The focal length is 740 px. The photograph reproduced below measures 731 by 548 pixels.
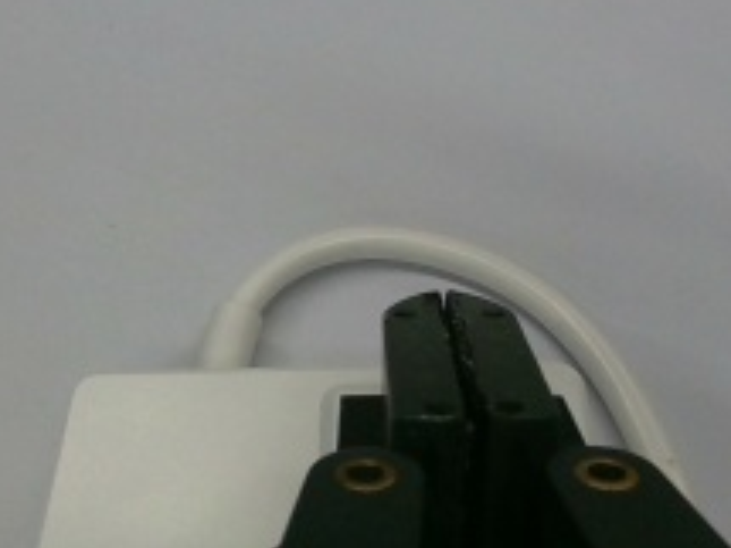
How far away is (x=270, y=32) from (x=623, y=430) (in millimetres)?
144

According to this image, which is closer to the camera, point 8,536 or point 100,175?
point 8,536

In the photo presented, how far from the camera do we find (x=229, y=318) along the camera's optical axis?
0.483 feet

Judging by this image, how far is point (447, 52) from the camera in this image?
20.5 cm

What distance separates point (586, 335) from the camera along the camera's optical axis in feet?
0.485

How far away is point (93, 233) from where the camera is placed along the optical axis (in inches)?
6.82

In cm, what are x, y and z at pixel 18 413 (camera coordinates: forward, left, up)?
(14.8, 6.9, -2.8)

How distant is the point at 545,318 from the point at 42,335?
10.6 cm

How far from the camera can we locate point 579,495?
0.067m

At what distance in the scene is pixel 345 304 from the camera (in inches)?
6.28

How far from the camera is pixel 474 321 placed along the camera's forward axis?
9.7cm

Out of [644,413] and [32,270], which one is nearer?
[644,413]

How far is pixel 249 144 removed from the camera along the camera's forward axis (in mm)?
188

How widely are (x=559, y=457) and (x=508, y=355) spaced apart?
18mm

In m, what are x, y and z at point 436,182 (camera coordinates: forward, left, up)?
(0.178, -0.017, 0.022)

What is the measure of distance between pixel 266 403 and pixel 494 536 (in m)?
0.053

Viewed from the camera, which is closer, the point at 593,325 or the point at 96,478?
the point at 96,478

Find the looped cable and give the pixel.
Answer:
(409, 253)
